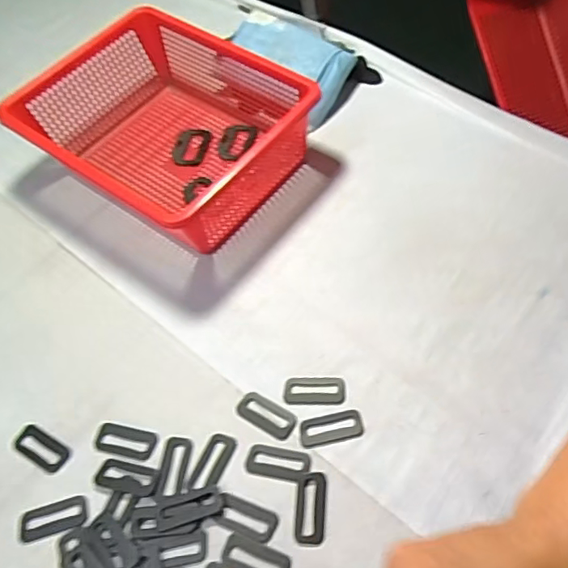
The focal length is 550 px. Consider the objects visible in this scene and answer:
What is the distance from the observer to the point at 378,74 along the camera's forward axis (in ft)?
2.57

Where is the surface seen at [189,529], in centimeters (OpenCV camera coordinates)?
(-7.9, 21.6, 49.7)

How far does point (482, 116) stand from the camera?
0.71 m

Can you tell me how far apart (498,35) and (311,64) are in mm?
473

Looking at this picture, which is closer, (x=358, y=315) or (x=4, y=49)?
(x=358, y=315)

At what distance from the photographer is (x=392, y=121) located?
0.74 meters

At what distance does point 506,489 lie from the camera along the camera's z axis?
0.46 metres

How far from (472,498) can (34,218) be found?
60.3cm

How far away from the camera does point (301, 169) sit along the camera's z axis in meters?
0.71

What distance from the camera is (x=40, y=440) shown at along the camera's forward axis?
576mm

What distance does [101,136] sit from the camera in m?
0.80

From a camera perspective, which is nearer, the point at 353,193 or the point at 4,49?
the point at 353,193

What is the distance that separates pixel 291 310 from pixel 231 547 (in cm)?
23.7

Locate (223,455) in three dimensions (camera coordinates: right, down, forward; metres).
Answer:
(-0.053, 0.161, 0.529)

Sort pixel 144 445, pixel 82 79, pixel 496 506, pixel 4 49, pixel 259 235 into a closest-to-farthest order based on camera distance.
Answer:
pixel 496 506
pixel 144 445
pixel 259 235
pixel 82 79
pixel 4 49

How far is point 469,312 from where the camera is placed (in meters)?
0.56

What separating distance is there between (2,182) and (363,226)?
0.47 metres

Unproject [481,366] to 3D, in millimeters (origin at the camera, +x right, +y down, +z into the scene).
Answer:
(198, 83, 525)

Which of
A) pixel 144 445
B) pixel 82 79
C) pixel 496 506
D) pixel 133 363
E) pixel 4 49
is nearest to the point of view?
pixel 496 506

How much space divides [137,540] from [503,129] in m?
0.62

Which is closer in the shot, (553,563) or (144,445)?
(553,563)

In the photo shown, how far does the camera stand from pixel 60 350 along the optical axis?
2.083ft

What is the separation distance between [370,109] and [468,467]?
497 mm
